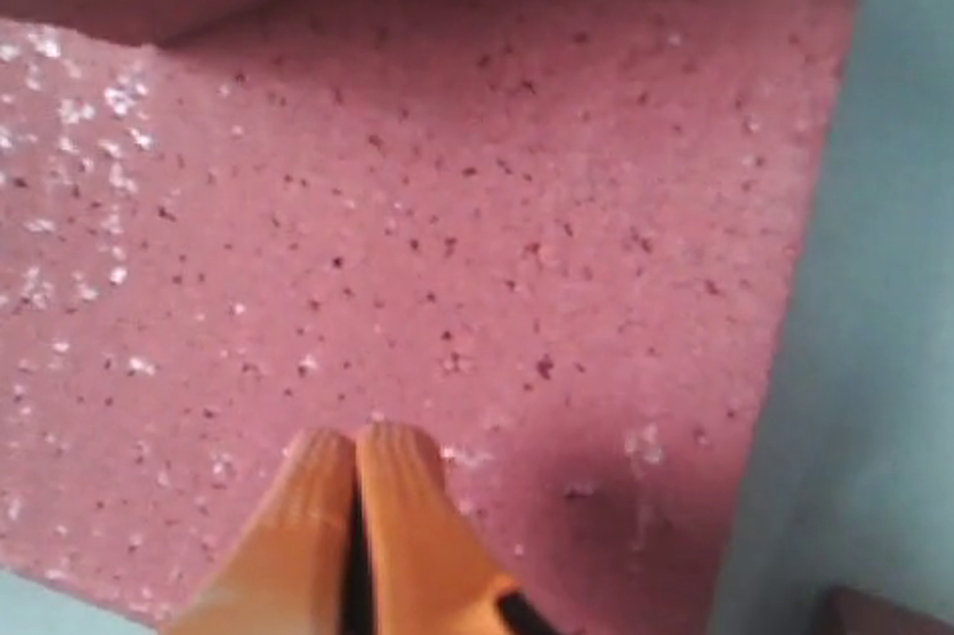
<question>What's the left-right separation from the fingertips to the brick located at (x=478, y=193)?</question>
<answer>Right 18 mm.</answer>
<question>How far ahead, along the approach direction, is the brick located at (x=478, y=193) from the gripper fingers?</question>
<answer>37 mm.</answer>
<question>wrist cam says up or down from the gripper's centerline for the brick located at (x=478, y=193)?</question>
<answer>Up.</answer>
